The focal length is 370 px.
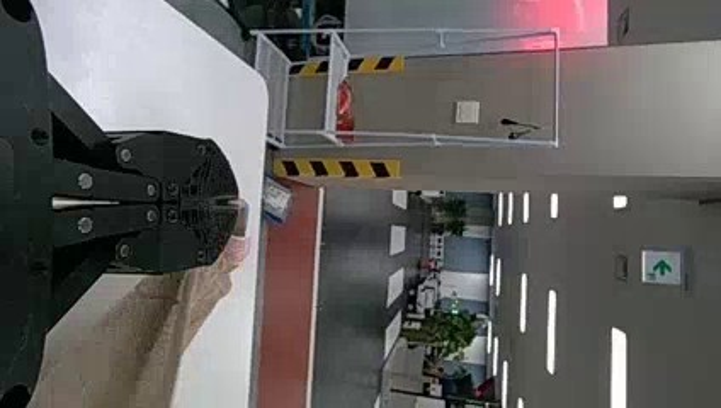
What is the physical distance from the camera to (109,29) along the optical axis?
351 mm

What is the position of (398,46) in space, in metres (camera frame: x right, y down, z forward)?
(0.226, -0.927, 2.186)

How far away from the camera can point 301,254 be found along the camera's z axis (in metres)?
2.860

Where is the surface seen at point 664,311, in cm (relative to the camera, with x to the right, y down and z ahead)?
(230.1, 83.2, 276.4)

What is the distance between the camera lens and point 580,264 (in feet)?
15.211

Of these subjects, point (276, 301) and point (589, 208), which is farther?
point (589, 208)

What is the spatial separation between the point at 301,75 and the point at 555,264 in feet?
17.116

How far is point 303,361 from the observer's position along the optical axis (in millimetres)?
2956

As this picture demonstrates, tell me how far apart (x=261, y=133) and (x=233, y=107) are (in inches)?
3.07

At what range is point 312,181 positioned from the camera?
2.636 metres

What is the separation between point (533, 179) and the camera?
2.047 m

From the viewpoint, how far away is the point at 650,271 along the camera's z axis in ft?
8.304

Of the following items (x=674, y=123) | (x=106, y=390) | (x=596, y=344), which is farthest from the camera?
(x=596, y=344)

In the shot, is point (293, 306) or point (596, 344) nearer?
point (293, 306)

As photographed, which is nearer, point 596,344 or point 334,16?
point 334,16

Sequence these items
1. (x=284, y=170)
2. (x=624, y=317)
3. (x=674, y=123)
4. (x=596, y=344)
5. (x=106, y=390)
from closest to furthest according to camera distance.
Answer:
(x=106, y=390) < (x=674, y=123) < (x=284, y=170) < (x=624, y=317) < (x=596, y=344)

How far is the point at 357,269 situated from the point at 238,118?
13.353ft

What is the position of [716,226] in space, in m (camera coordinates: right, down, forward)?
(2.192, 0.151, 2.247)

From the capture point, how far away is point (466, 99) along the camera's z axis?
2031 millimetres

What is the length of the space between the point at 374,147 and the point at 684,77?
5.114 feet

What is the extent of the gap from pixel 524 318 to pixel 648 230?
531.6cm

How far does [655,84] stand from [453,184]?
114.5 cm

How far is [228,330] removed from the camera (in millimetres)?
542
